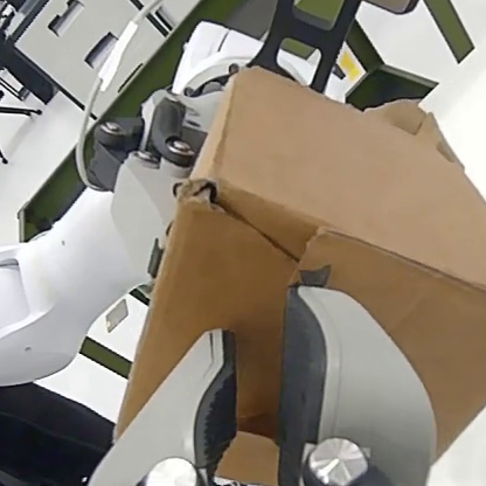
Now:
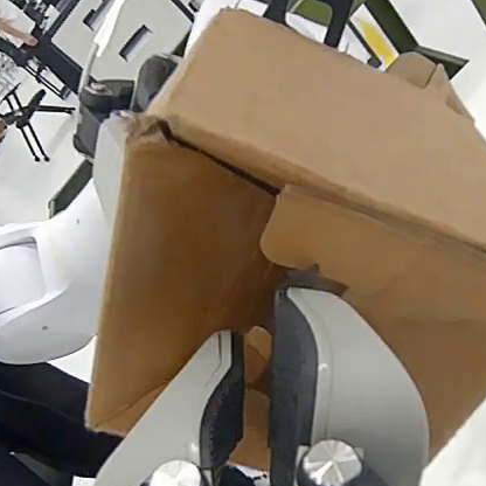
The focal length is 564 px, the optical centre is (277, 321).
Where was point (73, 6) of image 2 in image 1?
[37, 11]
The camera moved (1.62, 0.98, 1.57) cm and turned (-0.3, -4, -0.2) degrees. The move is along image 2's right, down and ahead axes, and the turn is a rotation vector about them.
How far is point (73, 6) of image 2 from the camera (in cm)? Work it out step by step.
Match in image 1: (37, 11)
Lens distortion: too large to triangulate
Depth by eye ≈ 140.7 cm
